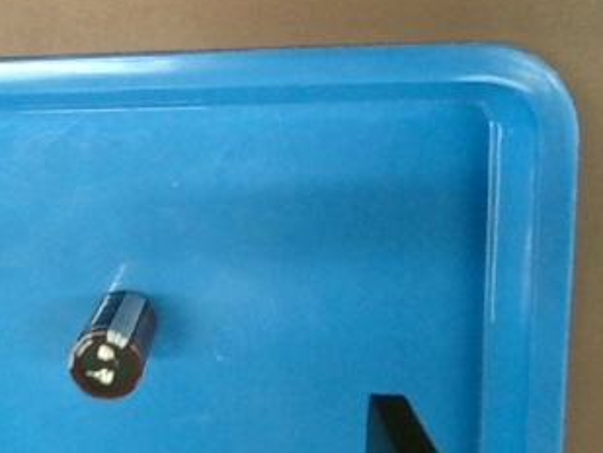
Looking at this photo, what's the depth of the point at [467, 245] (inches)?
Roughly 13.5 inches.
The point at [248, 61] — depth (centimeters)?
The point at [248, 61] sits about 28.5 centimeters away.
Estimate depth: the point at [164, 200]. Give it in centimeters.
It's 33.1 centimeters away.
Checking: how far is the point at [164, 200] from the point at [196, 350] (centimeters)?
7.1 centimeters or so.
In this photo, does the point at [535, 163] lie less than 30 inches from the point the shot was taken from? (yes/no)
Yes.
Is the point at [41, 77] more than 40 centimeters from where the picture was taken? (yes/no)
No.
